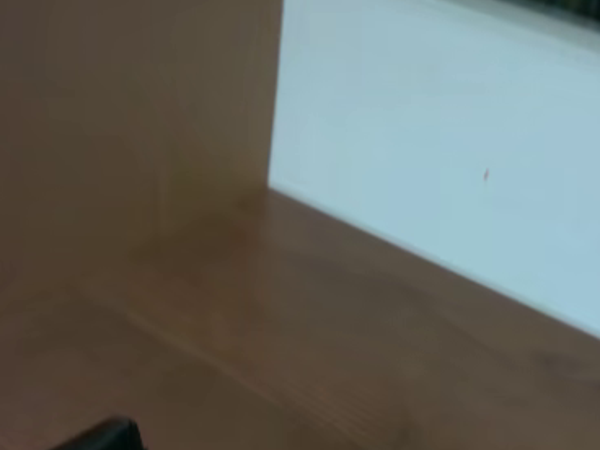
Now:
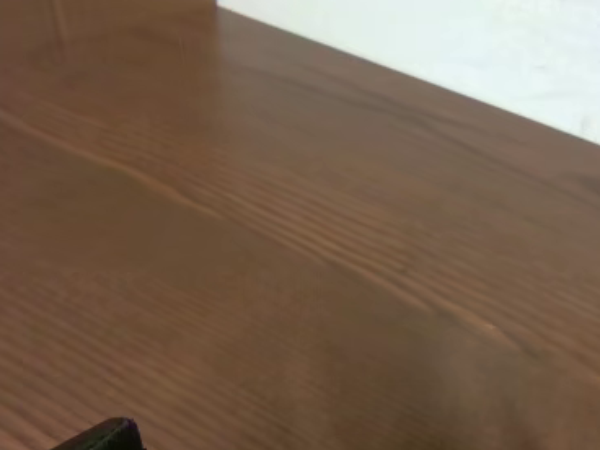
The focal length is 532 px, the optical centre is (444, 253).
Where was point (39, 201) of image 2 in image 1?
[160, 392]
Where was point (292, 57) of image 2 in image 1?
[324, 240]
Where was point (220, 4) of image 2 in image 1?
[271, 185]
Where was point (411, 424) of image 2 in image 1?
out of view
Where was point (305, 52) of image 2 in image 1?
[334, 233]
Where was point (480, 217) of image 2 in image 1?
[454, 396]
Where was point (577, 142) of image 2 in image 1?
[538, 316]
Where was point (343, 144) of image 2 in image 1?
[360, 329]
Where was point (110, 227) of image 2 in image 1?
[206, 413]
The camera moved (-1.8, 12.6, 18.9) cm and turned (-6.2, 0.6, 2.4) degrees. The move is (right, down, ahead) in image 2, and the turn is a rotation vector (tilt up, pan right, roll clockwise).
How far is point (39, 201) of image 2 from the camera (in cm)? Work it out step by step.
Match in image 1: (160, 392)
Lens distortion: small
With the camera's turn undone = (160, 392) rotated by (6.2, -0.6, -2.4) degrees = (164, 344)
Disparity in y = 344 − 201 = 143 px
Pixels from centre = 344 − 253 = 91 px
Depth = (focal length × move down − pixels from centre × move ahead) ÷ disparity = (532 × 12.6 − 91 × 18.9) ÷ 143 = (6703.2 − 1719.9) ÷ 143 = 4983.3 ÷ 143 = 34.8 cm
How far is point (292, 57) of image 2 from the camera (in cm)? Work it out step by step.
Match in image 1: (324, 240)
Lens distortion: small
With the camera's turn undone = (324, 240) rotated by (6.2, -0.6, -2.4) degrees = (315, 187)
Disparity in y = 187 − 57 = 130 px
Pixels from centre = 187 − 253 = -66 px
Depth = (focal length × move down − pixels from centre × move ahead) ÷ disparity = (532 × 12.6 − (-66) × 18.9) ÷ 130 = (6703.2 − (-1247.4)) ÷ 130 = 7950.6 ÷ 130 = 61.2 cm
